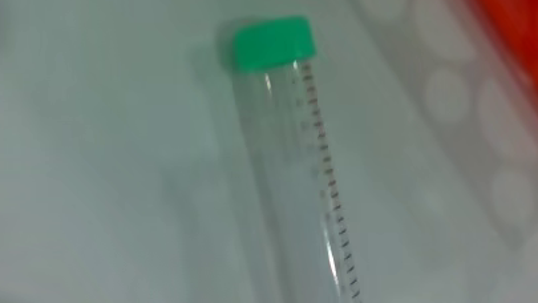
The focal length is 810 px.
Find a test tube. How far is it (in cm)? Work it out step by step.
Pixel: (275, 51)
Opposite edges: (263, 201), (336, 187)
Apparent span = sqrt((336 - 263)**2 + (201 - 187)**2) = 74 px
True span ~ 2.0 cm
Depth = focal length * true span / apparent span = 810 * 2.0 / 74 = 21.9 cm
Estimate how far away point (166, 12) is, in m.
0.20
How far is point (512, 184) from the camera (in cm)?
24.0
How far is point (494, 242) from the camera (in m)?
0.23
